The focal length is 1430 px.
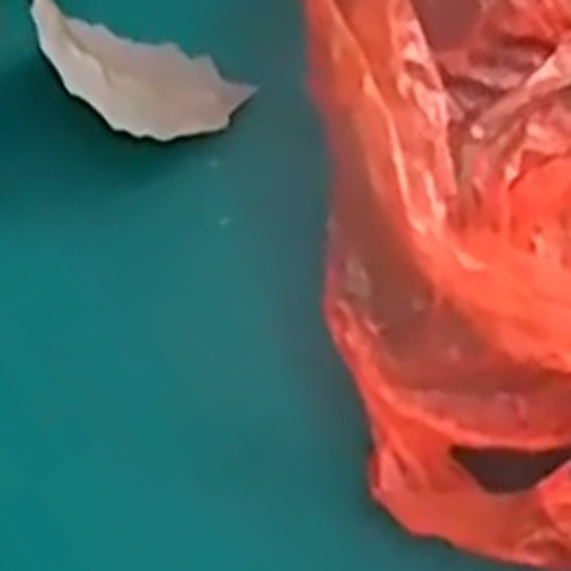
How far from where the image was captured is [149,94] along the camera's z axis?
13.09 inches

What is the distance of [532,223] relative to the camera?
31.5 centimetres

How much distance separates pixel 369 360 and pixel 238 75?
0.087m

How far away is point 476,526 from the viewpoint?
28.9 cm

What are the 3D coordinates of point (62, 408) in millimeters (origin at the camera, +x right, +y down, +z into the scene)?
(-50, 27, 317)

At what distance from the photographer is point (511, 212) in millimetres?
316

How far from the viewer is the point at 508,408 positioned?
0.300 m

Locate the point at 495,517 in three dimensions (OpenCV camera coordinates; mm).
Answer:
(43, 47, 288)

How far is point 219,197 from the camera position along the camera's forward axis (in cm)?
33.4

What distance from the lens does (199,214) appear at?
0.333 meters

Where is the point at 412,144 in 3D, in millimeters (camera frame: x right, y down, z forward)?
(27, -30, 304)

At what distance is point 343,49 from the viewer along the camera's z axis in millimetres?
300

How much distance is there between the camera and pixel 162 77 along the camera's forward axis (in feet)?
1.113

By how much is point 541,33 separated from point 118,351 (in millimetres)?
127

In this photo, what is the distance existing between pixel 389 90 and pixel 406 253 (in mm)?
35

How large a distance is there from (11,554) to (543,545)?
0.367 feet
